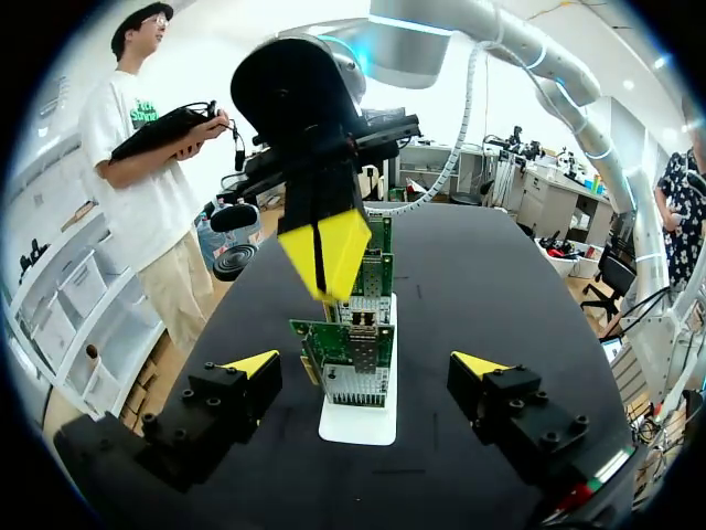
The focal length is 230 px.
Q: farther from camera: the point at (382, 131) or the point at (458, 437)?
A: point at (458, 437)
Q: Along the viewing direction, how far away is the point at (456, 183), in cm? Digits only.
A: 249.5
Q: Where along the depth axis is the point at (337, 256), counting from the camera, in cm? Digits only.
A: 10.6
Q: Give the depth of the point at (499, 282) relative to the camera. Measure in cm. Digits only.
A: 38.5
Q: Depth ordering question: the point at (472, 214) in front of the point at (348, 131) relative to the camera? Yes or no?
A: no
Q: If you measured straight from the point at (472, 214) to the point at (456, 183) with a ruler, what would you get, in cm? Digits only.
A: 220.8
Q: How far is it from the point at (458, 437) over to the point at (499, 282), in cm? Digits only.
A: 29.7
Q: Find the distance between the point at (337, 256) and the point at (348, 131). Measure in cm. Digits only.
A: 9.1
